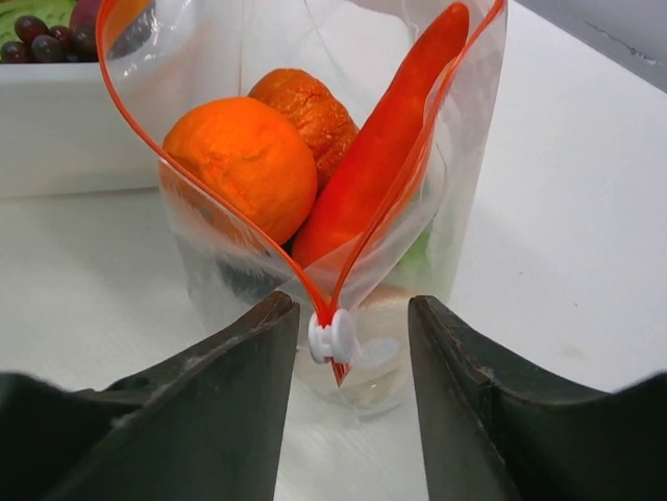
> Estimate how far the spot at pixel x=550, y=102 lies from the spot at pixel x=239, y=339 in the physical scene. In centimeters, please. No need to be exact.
approx. 48 centimetres
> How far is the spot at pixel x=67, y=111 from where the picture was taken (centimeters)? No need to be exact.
approx. 27 centimetres
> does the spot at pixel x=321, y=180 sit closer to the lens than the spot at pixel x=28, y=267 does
yes
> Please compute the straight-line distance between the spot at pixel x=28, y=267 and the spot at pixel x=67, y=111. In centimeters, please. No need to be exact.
approx. 14 centimetres
